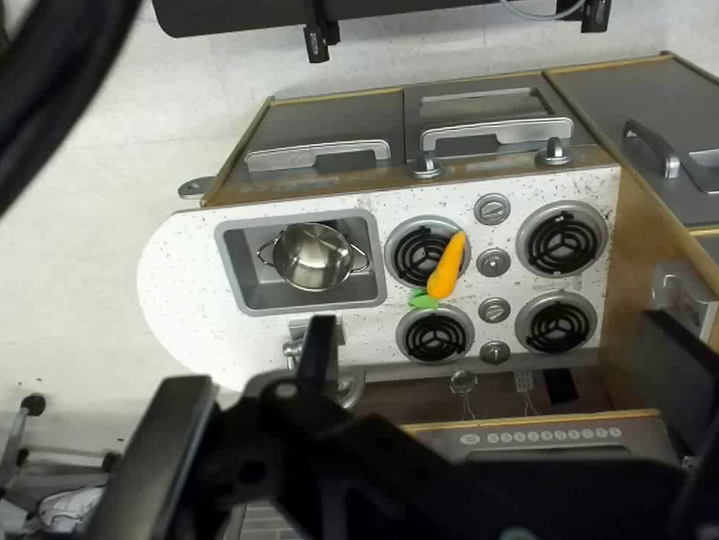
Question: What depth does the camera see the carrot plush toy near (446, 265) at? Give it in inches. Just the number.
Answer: 33.5

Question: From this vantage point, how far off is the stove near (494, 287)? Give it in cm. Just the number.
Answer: 89.3

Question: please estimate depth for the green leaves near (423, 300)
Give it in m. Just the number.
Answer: 0.904

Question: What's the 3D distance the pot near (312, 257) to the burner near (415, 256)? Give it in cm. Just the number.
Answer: 16.9

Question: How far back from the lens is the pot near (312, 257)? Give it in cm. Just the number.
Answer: 89.3

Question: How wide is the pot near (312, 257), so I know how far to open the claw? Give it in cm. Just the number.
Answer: 12.9

